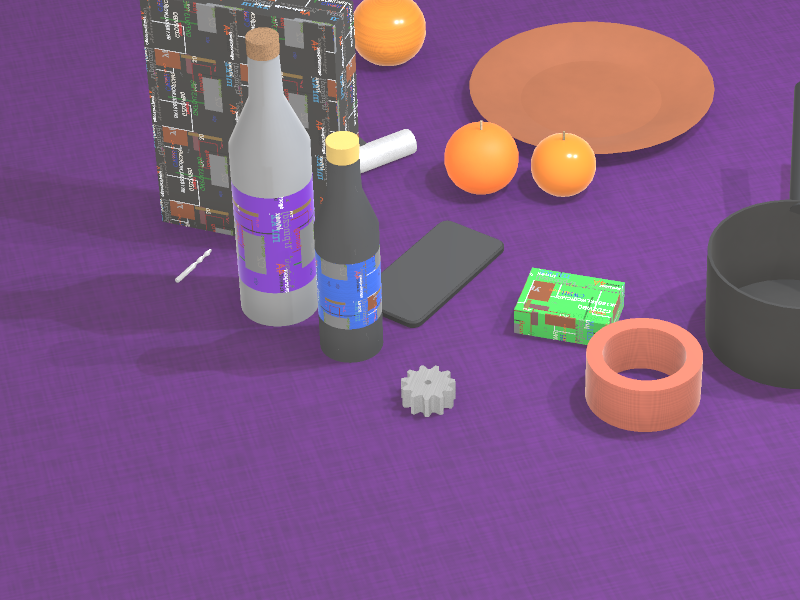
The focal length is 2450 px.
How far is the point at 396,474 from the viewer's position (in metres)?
2.17

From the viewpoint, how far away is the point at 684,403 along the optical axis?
2.20 m

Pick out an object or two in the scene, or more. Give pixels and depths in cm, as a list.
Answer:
- bottle (347, 259): 222.4 cm
- box (567, 306): 230.9 cm

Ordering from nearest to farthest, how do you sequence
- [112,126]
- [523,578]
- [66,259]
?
[523,578], [66,259], [112,126]

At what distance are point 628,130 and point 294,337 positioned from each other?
0.48 m

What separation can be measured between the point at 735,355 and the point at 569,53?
56.3cm

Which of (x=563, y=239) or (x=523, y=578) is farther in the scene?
(x=563, y=239)

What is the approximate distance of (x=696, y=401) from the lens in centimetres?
222.3

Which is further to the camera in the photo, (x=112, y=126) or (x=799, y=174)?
(x=112, y=126)

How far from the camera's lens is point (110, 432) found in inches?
87.66

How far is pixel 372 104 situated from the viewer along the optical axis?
2.65 meters

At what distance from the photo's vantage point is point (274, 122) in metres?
2.22

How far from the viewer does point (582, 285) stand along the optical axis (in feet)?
7.66

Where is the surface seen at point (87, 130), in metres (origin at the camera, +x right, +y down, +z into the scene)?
(-0.335, -0.181, 2.621)

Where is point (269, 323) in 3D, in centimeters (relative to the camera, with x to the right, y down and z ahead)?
(-12.5, 2.2, 234.3)

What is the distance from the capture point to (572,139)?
2.48 m

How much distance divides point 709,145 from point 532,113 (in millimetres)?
193

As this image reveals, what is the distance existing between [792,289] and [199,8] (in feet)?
2.06
